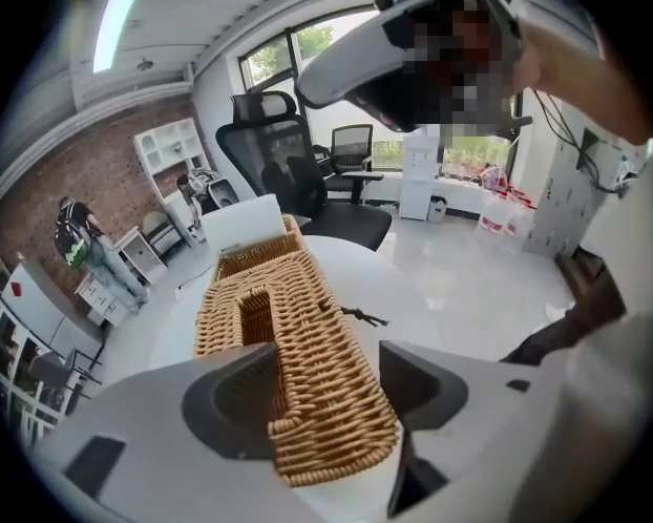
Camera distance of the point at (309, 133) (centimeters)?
77.8 cm

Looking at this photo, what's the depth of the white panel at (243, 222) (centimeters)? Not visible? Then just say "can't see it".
17.6 cm

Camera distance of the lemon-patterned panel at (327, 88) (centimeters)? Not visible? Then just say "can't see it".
can't see it

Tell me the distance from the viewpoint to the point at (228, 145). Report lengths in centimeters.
52.6 cm

